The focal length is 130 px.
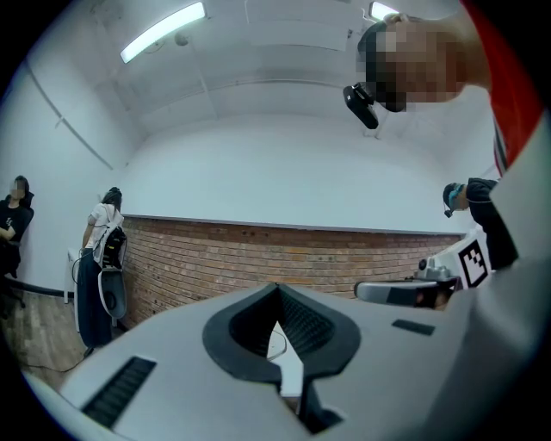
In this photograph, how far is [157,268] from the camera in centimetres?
100.6

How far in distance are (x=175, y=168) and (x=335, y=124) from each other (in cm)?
220.7

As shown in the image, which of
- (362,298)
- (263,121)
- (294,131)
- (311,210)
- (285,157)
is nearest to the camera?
(362,298)

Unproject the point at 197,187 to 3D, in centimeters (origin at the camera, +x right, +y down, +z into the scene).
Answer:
(-76.7, -32.7, 115.4)

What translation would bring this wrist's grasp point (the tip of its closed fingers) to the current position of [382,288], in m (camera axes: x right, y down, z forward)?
(0.121, 0.028, 0.009)

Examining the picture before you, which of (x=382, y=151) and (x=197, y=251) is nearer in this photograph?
(x=197, y=251)

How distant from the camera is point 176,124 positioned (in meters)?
1.69

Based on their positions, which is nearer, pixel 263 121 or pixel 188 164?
pixel 188 164

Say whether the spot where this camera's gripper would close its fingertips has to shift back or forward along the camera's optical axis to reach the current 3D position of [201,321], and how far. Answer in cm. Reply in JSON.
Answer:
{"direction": "back", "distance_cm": 6.0}

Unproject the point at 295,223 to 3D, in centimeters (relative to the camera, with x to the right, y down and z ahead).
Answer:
(15.7, 2.4, 98.6)

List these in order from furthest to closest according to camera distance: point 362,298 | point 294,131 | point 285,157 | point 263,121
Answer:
point 263,121 → point 294,131 → point 285,157 → point 362,298

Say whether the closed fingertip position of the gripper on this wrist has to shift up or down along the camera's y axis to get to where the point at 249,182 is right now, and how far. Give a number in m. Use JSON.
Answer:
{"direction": "up", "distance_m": 0.402}

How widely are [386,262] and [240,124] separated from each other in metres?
2.37

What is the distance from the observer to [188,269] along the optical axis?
39.57 inches

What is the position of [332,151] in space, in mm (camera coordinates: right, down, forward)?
(644, -778, 1288)

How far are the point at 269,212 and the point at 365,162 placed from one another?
1.24 m

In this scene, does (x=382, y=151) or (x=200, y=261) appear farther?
(x=382, y=151)

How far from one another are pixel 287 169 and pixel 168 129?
251.9 cm

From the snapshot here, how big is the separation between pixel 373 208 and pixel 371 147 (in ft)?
3.15

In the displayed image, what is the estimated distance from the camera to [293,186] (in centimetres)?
111.5

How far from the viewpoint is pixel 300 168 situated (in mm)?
1193

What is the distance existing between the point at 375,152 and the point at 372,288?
74.74 inches

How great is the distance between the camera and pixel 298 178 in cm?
114.6

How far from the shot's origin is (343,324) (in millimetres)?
48

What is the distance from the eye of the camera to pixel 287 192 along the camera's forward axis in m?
1.09

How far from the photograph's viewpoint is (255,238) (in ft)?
3.60

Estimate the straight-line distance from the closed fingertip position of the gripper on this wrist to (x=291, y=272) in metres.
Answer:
0.95
